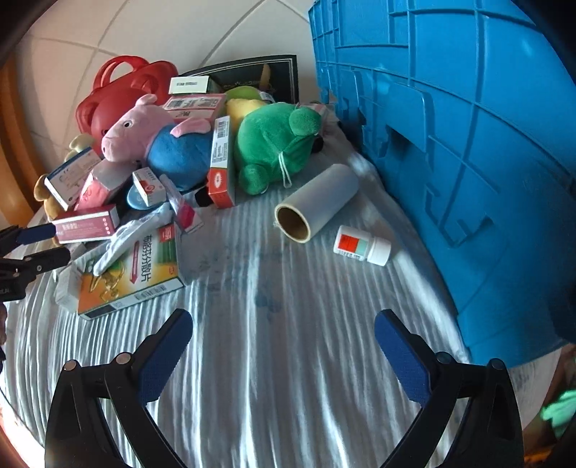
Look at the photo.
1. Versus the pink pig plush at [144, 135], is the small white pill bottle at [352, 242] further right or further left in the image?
Right.
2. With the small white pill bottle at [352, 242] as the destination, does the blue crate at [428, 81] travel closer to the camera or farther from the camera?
Farther.
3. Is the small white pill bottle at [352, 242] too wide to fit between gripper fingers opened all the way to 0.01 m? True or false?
True.
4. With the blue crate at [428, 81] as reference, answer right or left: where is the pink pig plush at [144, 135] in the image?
Left.
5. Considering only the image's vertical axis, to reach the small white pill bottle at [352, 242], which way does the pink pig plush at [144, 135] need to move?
Down.
